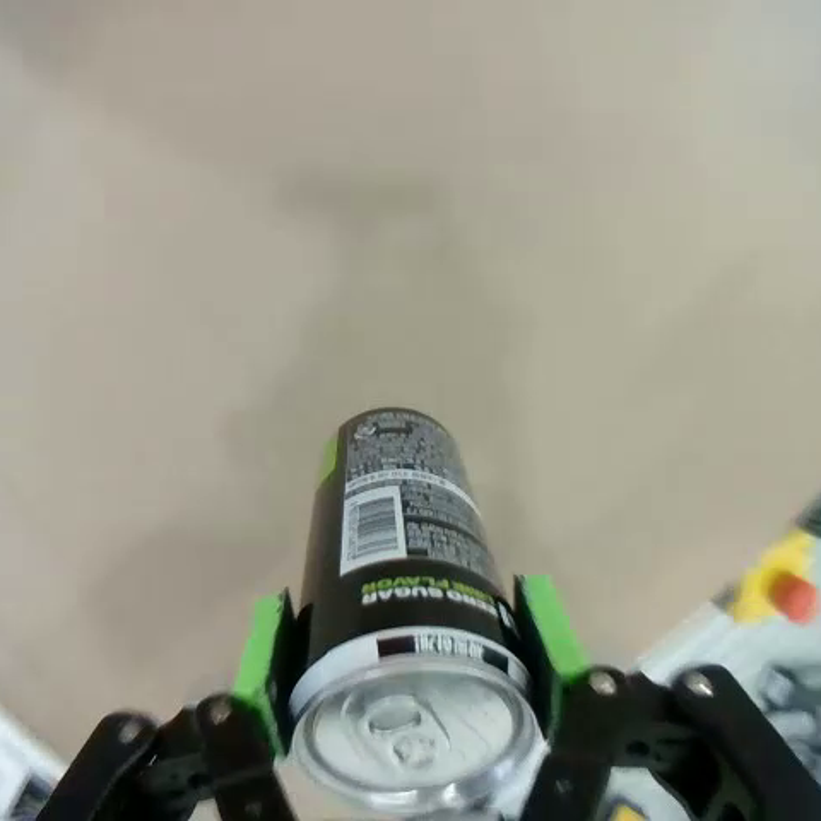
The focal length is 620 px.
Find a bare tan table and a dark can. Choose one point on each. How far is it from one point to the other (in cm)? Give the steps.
Bare tan table: at (88, 342), depth ~ 29.3 cm
Dark can: at (397, 513), depth ~ 14.8 cm
Difference in the image plane ~ 17.3 cm
Depth difference = 29.3 - 14.8 = 14.5 cm
Straight-line distance = sqrt(difference in the image plane**2 + depth difference**2) = sqrt(17.3**2 + 14.5**2) = 22.6 cm
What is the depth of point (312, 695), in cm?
11.1
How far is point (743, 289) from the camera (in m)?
0.323
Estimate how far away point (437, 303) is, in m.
0.308
